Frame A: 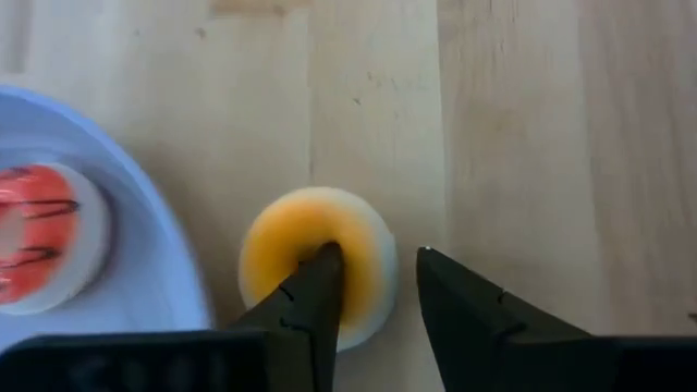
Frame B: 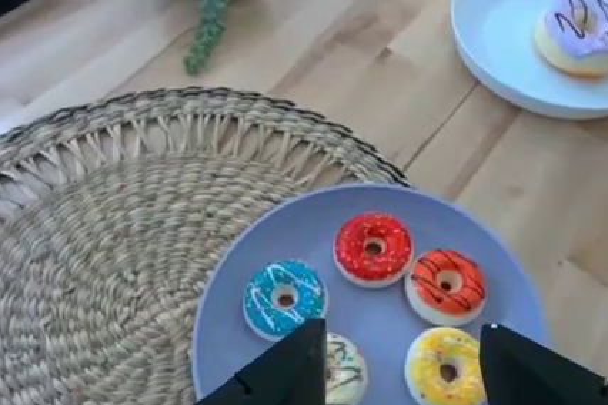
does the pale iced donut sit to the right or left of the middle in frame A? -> left
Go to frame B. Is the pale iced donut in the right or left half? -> right
